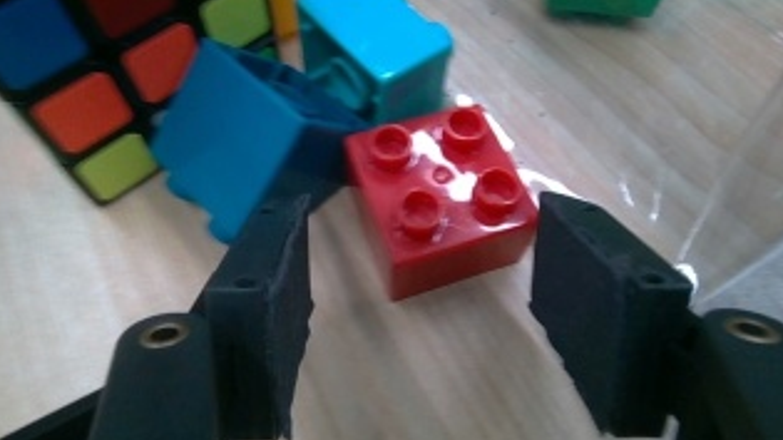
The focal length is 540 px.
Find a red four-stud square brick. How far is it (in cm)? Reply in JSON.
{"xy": [443, 202], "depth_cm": 10.2}
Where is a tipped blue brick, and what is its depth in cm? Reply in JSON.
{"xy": [237, 140], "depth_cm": 10.7}
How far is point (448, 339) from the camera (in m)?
0.112
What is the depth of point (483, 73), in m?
0.151
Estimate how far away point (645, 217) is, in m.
0.128
